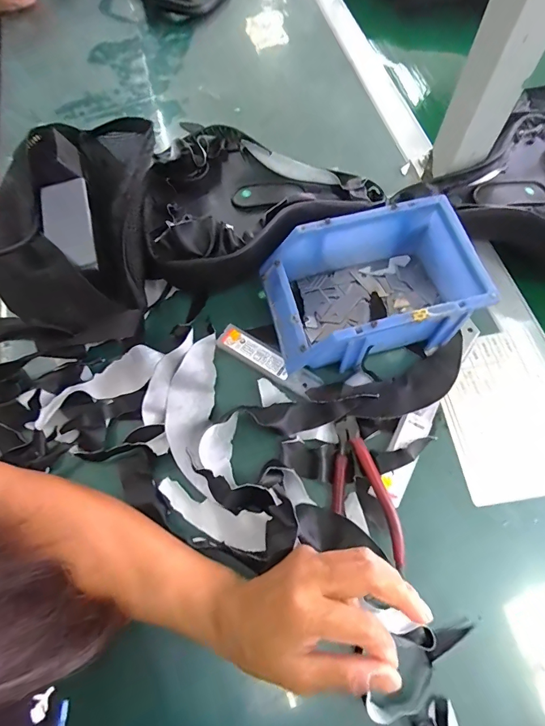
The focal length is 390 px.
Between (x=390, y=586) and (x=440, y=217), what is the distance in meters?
0.312

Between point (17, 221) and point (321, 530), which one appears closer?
point (321, 530)

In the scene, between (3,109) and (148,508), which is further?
(3,109)

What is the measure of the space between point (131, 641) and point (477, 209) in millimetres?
488

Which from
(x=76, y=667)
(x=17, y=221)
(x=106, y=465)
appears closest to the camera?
(x=76, y=667)

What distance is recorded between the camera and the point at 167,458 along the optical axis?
35.0 centimetres

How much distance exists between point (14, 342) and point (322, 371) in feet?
1.046

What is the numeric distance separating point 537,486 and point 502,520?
0.045m

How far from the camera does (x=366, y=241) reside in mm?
385

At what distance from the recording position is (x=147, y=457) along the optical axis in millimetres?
353

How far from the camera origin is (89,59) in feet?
2.235

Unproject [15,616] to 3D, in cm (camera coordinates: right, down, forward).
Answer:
(-12.9, 12.7, 19.6)

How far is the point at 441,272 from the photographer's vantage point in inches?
14.88

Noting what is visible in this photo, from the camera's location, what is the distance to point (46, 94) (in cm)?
64.3

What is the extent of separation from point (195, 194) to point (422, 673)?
1.539 ft

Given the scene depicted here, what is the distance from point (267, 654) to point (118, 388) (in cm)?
25.0

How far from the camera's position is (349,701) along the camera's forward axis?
301mm

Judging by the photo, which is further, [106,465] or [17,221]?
[17,221]

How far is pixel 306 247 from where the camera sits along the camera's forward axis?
371 millimetres

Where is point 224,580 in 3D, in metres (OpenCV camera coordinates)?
(-0.035, 0.156, 0.281)

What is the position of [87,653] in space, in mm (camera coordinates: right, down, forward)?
(-99, 156, 211)

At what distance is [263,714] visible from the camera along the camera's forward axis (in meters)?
0.303

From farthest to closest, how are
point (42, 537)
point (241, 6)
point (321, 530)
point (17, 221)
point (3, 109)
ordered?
point (241, 6) → point (3, 109) → point (17, 221) → point (321, 530) → point (42, 537)
